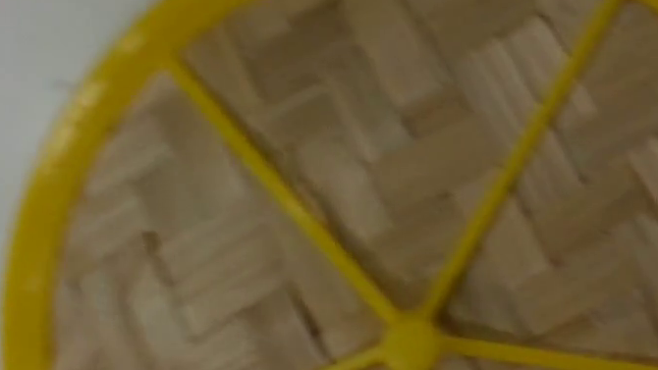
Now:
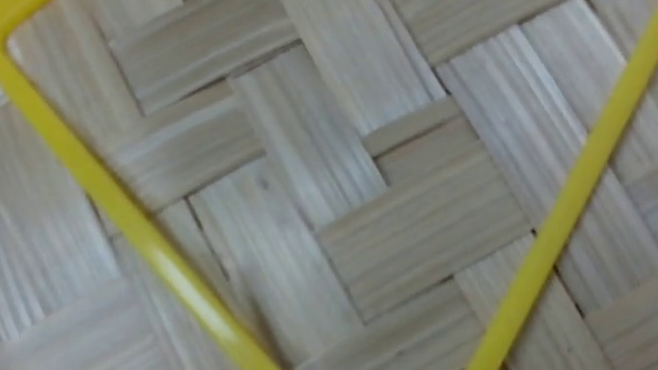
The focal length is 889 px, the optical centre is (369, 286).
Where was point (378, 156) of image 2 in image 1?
moved
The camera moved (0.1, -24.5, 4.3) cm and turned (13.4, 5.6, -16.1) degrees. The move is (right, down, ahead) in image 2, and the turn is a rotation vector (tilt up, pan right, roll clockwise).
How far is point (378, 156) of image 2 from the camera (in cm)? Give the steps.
Match in image 1: it moved, so can't triangulate
Depth ~ 11.6 cm
